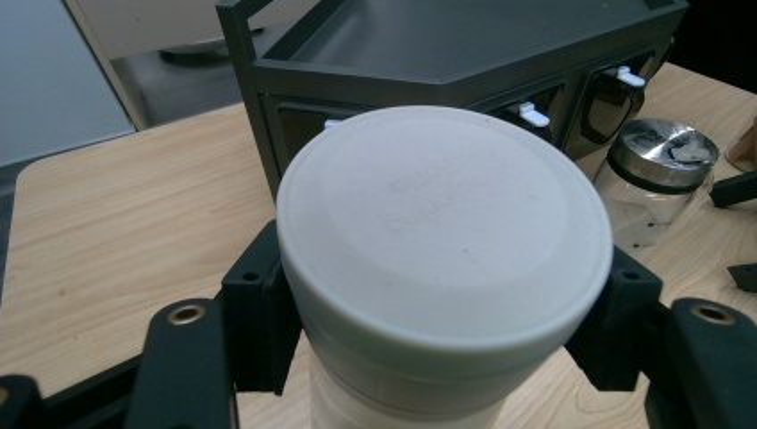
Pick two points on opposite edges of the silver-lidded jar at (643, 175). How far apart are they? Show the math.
Real size ≈ 6.3 cm
Edges: (610, 148), (683, 208)
Apparent size = √((683 − 610)² + (208 − 148)²) = 94 px
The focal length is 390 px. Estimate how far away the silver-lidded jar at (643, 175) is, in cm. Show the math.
Distance from the camera = focal length × real size ÷ apparent size = 390 × 6.3 ÷ 94 = 26.1 cm
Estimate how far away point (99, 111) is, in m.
1.267
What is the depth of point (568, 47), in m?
0.284
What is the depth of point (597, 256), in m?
0.065
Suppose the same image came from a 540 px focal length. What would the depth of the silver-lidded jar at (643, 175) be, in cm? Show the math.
Distance from the camera = focal length × real size ÷ apparent size = 540 × 6.3 ÷ 94 = 36.2 cm
